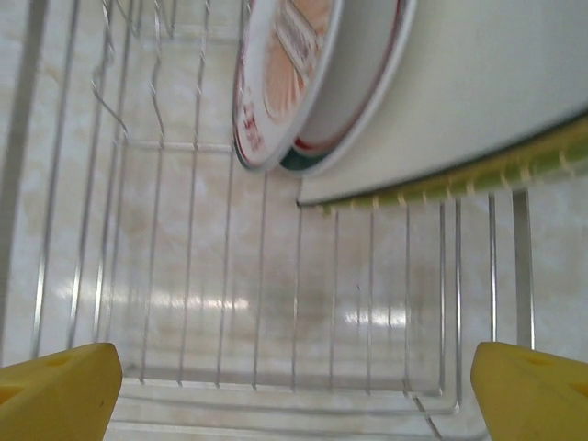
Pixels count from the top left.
Prompt: right or left: gripper position relative to the dish rack at 262,317 in the photo?
Response: right

Prompt: With fingertips that can travel 30 cm in a straight line, would the gripper fail to reach the plate at 290,34? True or false?
Response: False

Prompt: When the dish rack at 262,317 is moved to the plate at 290,34, is the motion up or down in the image?
Response: up

